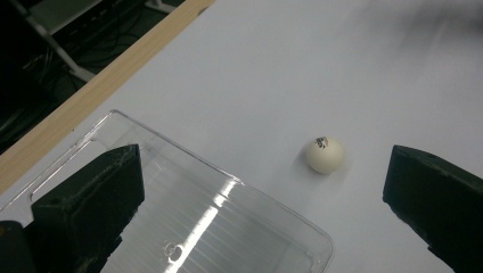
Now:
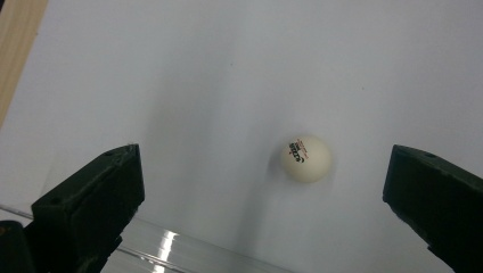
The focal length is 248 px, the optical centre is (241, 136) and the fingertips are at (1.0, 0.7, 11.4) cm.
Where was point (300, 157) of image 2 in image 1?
[322, 144]
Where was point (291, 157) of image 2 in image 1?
[315, 146]
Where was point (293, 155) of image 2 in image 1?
[317, 143]
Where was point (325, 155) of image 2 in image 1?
[339, 150]
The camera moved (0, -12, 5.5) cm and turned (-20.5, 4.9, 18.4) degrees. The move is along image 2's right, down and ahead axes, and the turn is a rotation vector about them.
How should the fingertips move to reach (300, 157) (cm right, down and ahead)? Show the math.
Same point in image 1: (322, 144)
Lens distortion: small
Corrected for the turn = (322, 144) rotated by (20.5, -4.9, -18.4) degrees = (288, 30)
Parallax in y = 30 − 157 = -127 px
Pixels from centre = 30 − 136 = -106 px
Depth = (focal length × move down − pixels from centre × move ahead) ÷ parallax = (248 × (-12) − (-106) × 5.5) ÷ (-127) = (-2976 − (-583)) ÷ (-127) = -2393 ÷ (-127) = 18.8 cm
Right of the camera = (x − centre x) × depth ÷ focal length = (300 − 241) × 18.8 ÷ 248 = 4.5 cm
Down from the camera = (y − centre y) × depth ÷ focal length = (157 − 136) × 18.8 ÷ 248 = 1.6 cm
From the fingertips = (right, down, depth) − fingertips = (4.5, 1.6, 18.8) − (1.0, 0.7, 11.4) = (3.5, 0.9, 7.4) cm
Between the fingers? no
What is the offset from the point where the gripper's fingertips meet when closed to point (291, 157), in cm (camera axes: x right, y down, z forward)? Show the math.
Same point in image 1: (315, 146)
Lens distortion: small
Corrected for the turn = (315, 146) rotated by (20.5, -4.9, -18.4) degrees = (281, 35)
Parallax in y = 35 − 157 = -122 px
Pixels from centre = 35 − 136 = -101 px
Depth = (focal length × move down − pixels from centre × move ahead) ÷ parallax = (248 × (-12) − (-101) × 5.5) ÷ (-122) = (-2976 − (-555.5)) ÷ (-122) = -2420.5 ÷ (-122) = 19.8 cm
Right of the camera = (x − centre x) × depth ÷ focal length = (291 − 241) × 19.8 ÷ 248 = 4.0 cm
Down from the camera = (y − centre y) × depth ÷ focal length = (157 − 136) × 19.8 ÷ 248 = 1.7 cm
From the fingertips = (right, down, depth) − fingertips = (4.0, 1.7, 19.8) − (1.0, 0.7, 11.4) = (3.0, 1.0, 8.4) cm
Between the fingers? no
